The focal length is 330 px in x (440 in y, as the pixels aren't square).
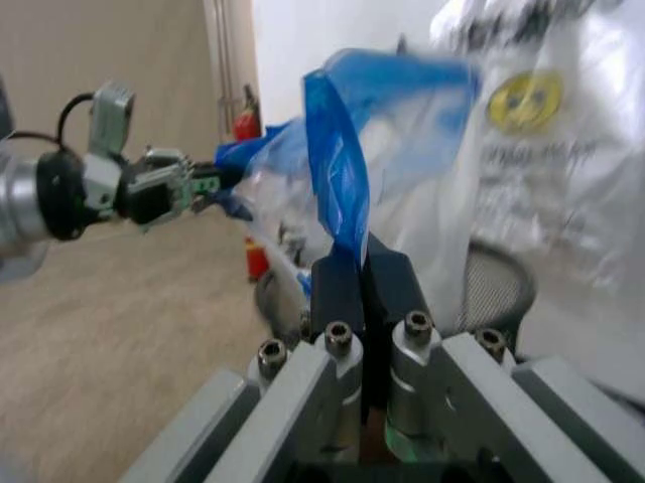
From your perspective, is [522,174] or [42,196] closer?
[42,196]

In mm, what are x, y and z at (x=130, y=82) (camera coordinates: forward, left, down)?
(1973, 1146, -753)

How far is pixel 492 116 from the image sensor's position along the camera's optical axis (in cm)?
49.5

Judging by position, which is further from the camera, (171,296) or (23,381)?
(171,296)

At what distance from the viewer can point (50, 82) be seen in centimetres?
173.8

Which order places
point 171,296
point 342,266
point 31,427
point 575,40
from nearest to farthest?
1. point 342,266
2. point 575,40
3. point 31,427
4. point 171,296

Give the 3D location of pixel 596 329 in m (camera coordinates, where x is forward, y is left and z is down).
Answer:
(0.472, -0.403, 0.090)

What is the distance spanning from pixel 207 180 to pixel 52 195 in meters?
0.141

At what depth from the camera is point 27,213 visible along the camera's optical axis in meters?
0.308

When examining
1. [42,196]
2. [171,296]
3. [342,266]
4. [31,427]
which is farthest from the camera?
[171,296]

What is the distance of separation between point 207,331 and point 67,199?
60.2cm

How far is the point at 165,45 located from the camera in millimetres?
2057

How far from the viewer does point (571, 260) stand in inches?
15.03

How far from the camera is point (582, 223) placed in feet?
1.213

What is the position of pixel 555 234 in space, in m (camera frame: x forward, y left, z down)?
(0.403, -0.294, -0.011)

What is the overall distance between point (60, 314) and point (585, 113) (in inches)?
52.12

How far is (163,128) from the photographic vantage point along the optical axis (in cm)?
211.9

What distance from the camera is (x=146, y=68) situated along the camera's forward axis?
6.584ft

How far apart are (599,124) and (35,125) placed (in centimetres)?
230.7

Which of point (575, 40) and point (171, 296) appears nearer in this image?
point (575, 40)

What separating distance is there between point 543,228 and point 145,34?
2.268 metres

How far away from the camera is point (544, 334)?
1.726 ft

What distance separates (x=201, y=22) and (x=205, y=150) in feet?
2.065
